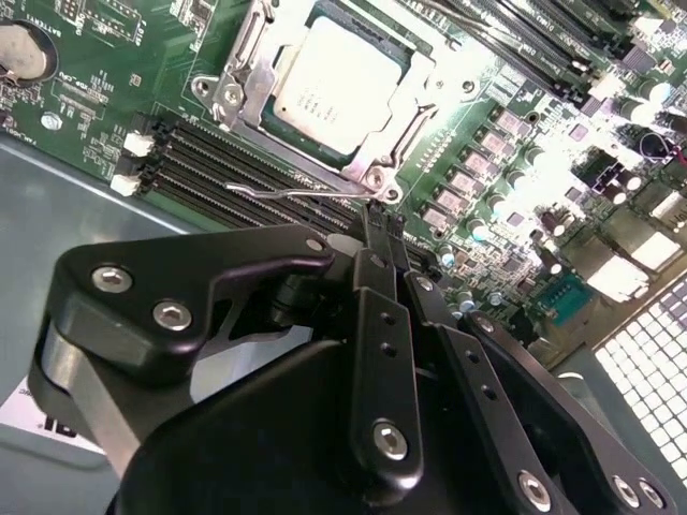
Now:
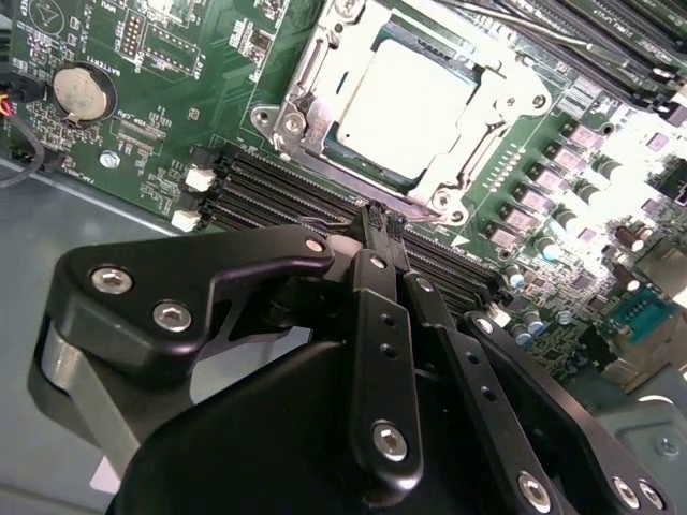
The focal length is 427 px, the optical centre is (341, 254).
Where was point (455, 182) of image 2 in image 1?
[389, 161]
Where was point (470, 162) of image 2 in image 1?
[402, 142]
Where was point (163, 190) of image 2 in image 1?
[106, 155]
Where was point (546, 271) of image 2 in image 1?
[478, 253]
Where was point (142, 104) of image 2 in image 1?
[83, 67]
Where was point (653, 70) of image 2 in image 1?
[572, 63]
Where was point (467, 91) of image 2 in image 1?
[398, 72]
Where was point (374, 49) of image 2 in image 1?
[308, 26]
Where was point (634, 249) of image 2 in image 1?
[556, 233]
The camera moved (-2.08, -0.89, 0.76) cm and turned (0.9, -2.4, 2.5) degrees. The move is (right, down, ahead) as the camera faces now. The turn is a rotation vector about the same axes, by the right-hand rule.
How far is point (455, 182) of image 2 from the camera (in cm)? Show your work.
In image 1: (389, 161)
Lens distortion: small
With the camera's turn undone = (389, 161) rotated by (-0.9, 2.4, -2.5) degrees = (403, 165)
Disparity in x = 403 - 455 = -52 px
Pixels from centre = 403 - 341 = 62 px
Depth = (focal length · move right - pixels from centre · move ahead) / disparity = (427 · (-2.08) - 62 · 0.76) / (-52) = (-888.16 - 47.12) / (-52) = -935.28 / (-52) = 18.0 cm
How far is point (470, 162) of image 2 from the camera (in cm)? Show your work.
In image 1: (402, 142)
Lens distortion: small
With the camera's turn undone = (402, 142) rotated by (-0.9, 2.4, -2.5) degrees = (415, 145)
Disparity in x = 415 - 470 = -55 px
Pixels from centre = 415 - 341 = 74 px
Depth = (focal length · move right - pixels from centre · move ahead) / disparity = (427 · (-2.08) - 74 · 0.76) / (-55) = (-888.16 - 56.24) / (-55) = -944.4 / (-55) = 17.2 cm
